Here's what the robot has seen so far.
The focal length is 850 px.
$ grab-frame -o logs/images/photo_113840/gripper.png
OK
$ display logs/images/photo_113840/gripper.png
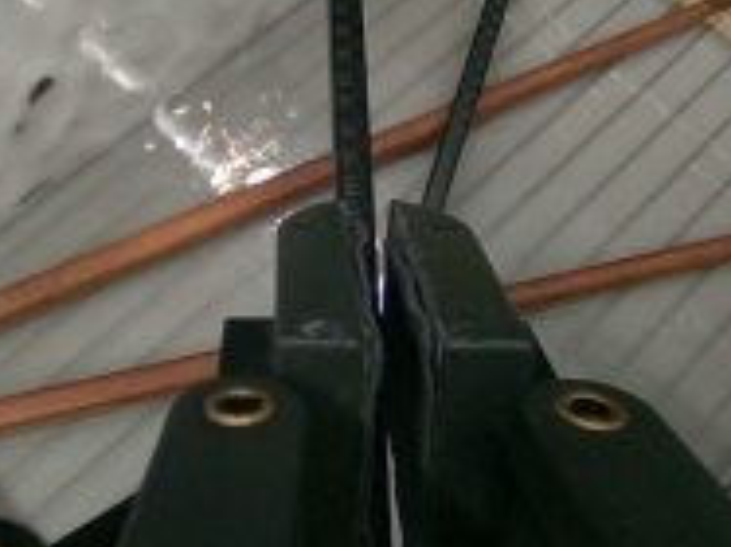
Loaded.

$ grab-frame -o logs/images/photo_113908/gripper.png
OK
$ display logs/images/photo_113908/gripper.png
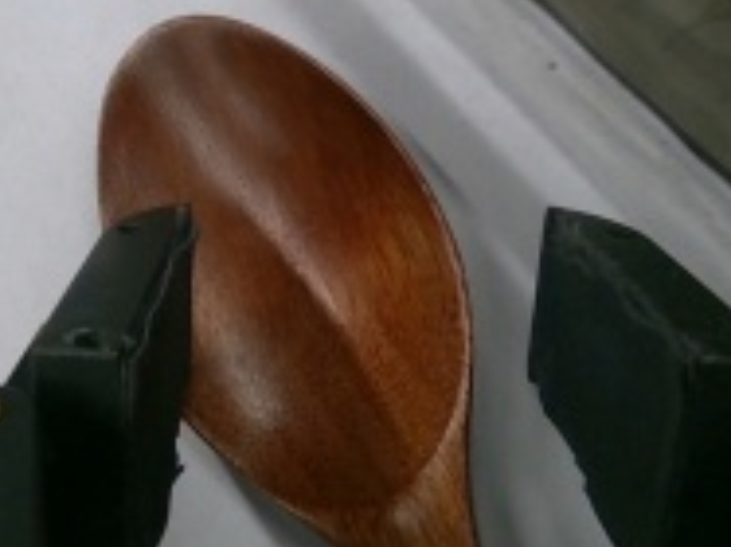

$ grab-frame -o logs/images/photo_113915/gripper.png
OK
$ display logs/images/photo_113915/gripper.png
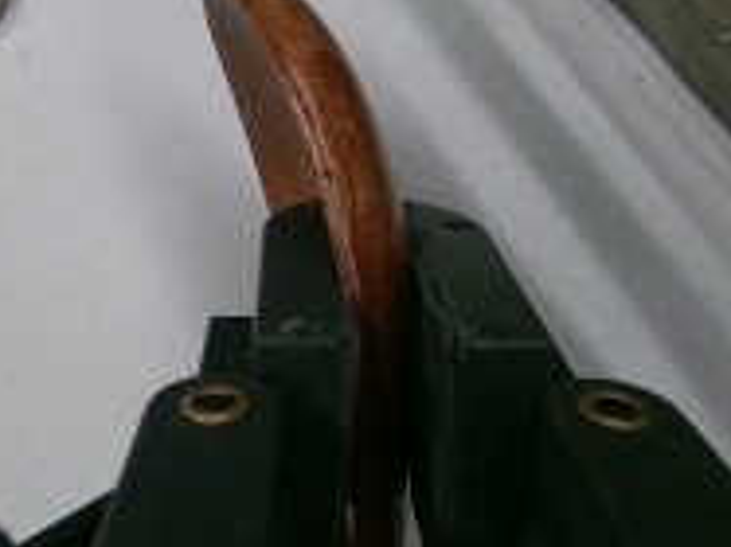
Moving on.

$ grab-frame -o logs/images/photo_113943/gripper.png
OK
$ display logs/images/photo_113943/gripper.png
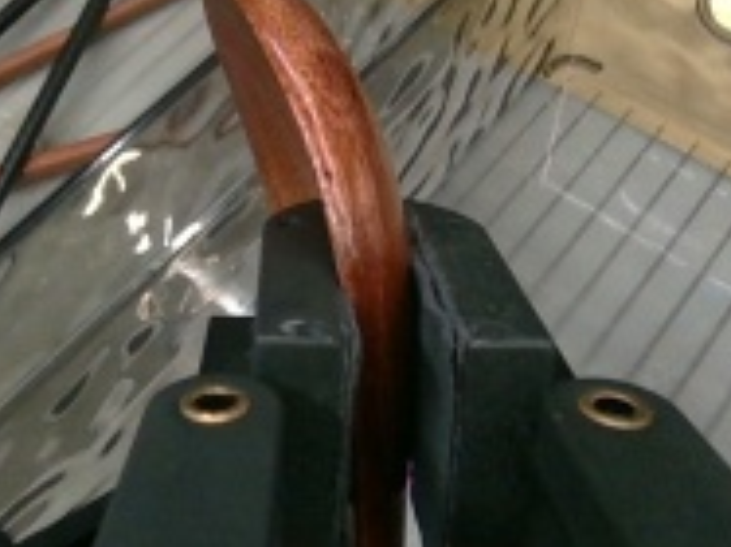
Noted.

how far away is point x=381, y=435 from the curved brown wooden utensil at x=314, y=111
3.4cm
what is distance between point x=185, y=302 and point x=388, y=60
6.4cm
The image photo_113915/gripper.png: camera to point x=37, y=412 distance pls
12.2cm
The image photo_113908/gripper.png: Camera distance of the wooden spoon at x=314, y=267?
9.0cm
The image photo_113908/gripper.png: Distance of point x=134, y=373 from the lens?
6.4cm
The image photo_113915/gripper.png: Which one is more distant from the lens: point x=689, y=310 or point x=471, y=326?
point x=689, y=310
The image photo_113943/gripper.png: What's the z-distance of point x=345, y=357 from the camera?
7.4cm
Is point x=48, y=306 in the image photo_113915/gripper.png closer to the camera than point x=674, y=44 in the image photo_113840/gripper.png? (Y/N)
Y
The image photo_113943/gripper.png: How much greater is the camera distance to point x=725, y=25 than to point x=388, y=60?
5.4cm
